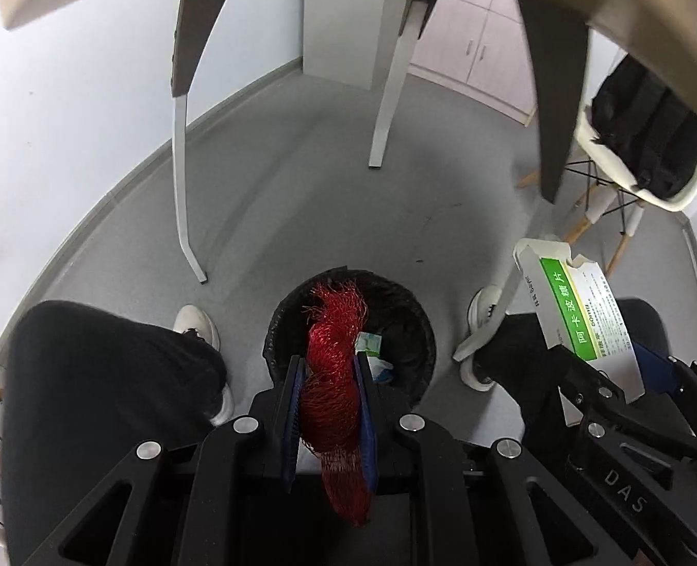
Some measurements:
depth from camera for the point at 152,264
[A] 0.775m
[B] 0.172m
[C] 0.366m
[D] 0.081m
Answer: A
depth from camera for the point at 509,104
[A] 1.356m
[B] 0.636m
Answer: A
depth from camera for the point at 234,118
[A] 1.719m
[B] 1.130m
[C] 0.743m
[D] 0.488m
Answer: B
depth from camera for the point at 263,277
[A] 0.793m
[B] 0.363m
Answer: A
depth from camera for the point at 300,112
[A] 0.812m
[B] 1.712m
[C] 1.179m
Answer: C
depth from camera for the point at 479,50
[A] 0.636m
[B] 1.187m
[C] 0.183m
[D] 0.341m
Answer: B
